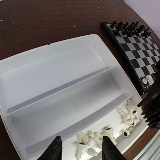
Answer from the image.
The lateral move that lines the hand up with the board at [141, 56] is 0.203 m right.
The separation between the fingertips and the white tray at [48, 45] measures 0.200 m.
In the wrist camera frame, the gripper points at the board at [141, 56] by going up.
